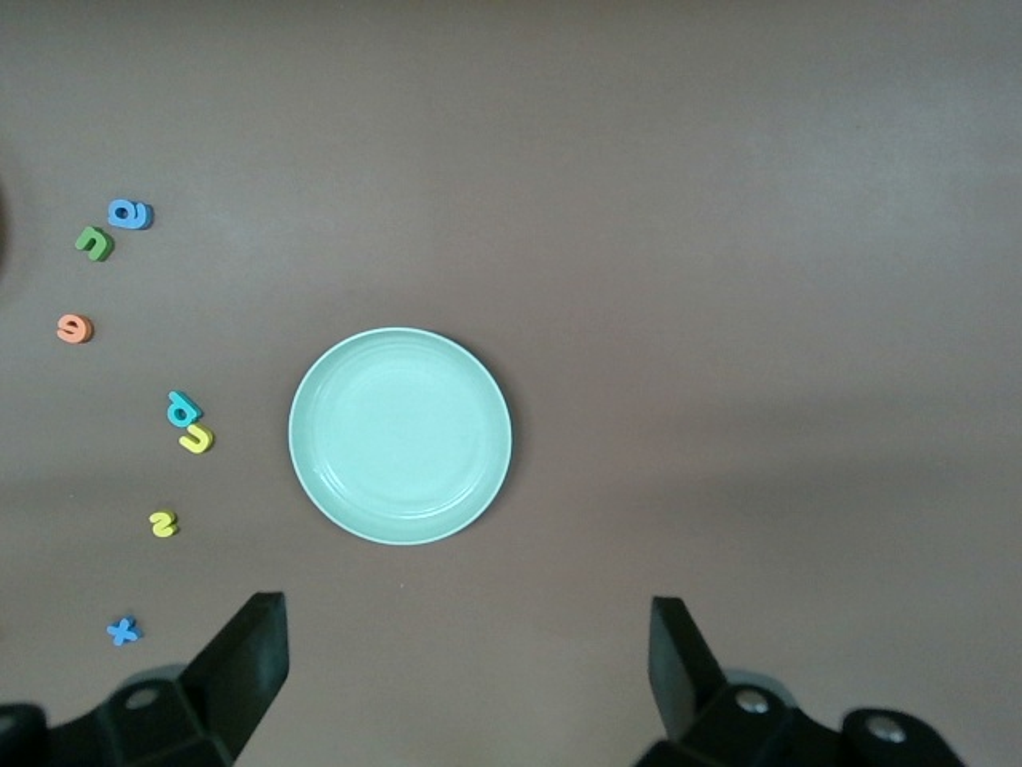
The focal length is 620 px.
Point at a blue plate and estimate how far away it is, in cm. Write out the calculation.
Pixel: (400, 430)
Opposite edges: (289, 436), (511, 436)
Size in pixels = 511 - 289 = 222 px
Real size ~ 19.9 cm
Depth = focal length * real size / size in pixels = 620 * 19.9 / 222 = 55.6 cm
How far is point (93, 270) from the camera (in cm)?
55.5
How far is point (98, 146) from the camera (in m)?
0.54
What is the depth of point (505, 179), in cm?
53.8
